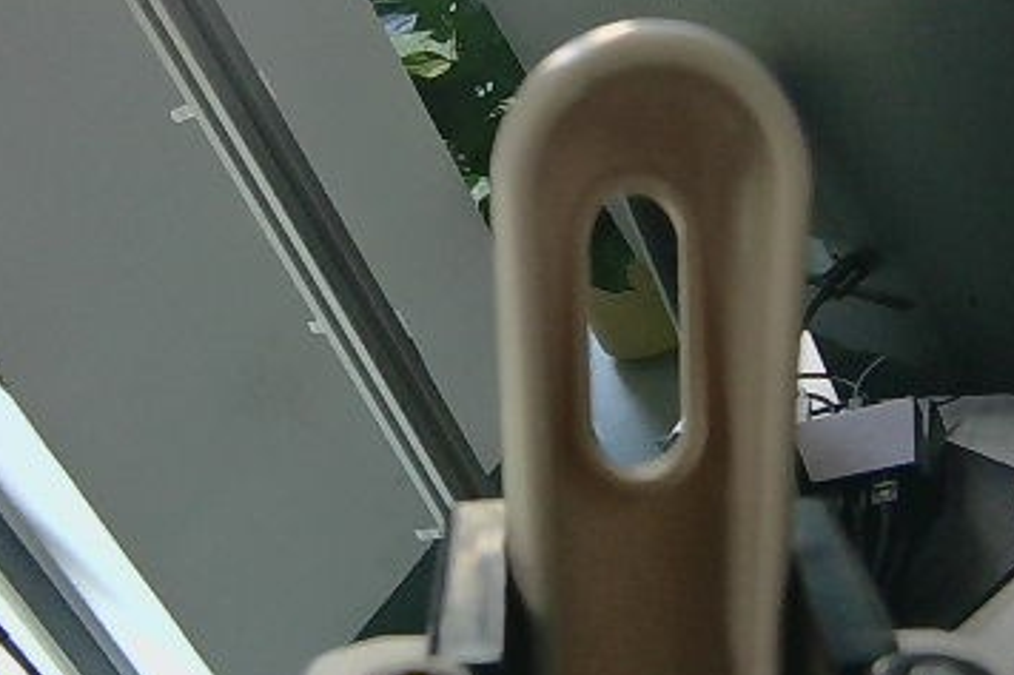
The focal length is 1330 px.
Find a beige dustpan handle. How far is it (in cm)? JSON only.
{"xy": [650, 573], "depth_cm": 13.7}
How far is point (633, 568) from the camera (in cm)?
13.7
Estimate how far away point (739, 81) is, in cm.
12.7
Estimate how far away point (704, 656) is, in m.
0.137
